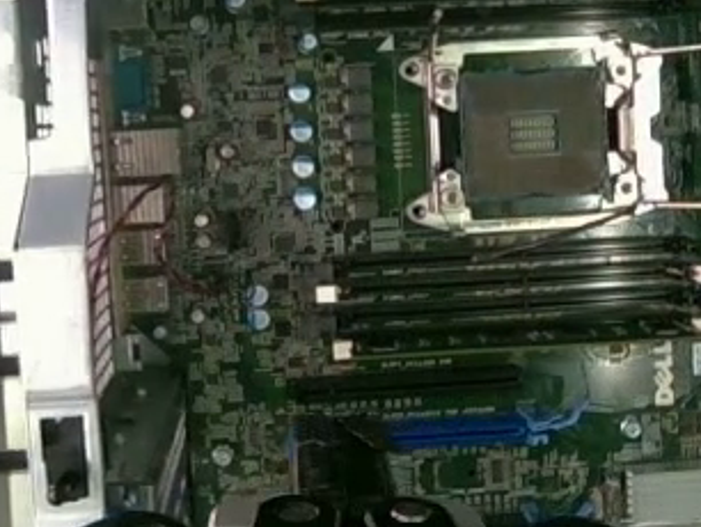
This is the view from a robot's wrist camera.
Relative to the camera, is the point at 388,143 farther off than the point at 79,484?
Yes
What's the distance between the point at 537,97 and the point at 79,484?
23.1cm
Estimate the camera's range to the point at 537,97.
Close to 35.6cm.
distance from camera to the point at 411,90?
It's about 35.2cm away.
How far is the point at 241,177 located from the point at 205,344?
Looks like 6.8cm.
